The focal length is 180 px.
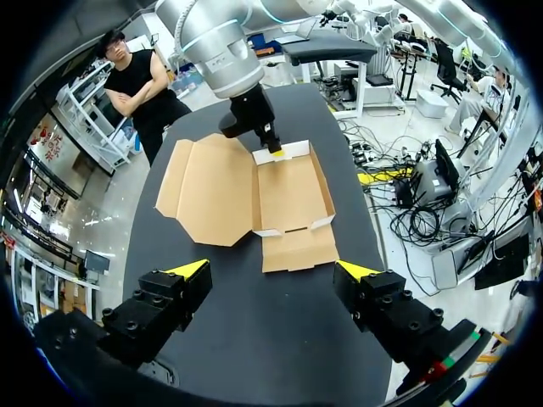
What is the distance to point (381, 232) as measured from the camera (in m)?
0.91

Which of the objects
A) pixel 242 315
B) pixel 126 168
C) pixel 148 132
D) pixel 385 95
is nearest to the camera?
pixel 242 315

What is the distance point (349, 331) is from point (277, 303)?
144mm

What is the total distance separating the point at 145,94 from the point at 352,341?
1521 millimetres

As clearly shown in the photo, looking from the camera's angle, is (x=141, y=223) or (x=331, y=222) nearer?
(x=331, y=222)

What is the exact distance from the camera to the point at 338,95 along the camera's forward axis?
1.60 metres

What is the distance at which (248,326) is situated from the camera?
27.0 cm

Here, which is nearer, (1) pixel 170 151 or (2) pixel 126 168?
(1) pixel 170 151

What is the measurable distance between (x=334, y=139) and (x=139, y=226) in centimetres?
63.8

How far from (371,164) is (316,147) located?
1.02m

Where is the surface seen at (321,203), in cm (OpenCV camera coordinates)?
(9.8, 1.0, 35.7)

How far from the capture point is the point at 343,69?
154.9 centimetres

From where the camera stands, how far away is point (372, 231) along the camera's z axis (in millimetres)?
305

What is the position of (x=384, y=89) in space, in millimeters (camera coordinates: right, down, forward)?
(1114, -1095, 1280)

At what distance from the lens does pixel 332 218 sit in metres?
0.32

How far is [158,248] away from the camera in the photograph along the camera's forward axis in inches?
15.68

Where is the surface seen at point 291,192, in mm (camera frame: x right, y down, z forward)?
(40, -13, 385)

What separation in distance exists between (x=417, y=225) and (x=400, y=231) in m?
0.13

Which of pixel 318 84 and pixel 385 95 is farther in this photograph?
pixel 318 84

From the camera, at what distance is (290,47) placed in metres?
1.01

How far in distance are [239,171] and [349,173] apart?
0.25 meters

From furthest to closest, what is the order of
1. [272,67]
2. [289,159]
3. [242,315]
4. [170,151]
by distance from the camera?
[272,67]
[170,151]
[289,159]
[242,315]

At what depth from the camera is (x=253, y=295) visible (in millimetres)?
300
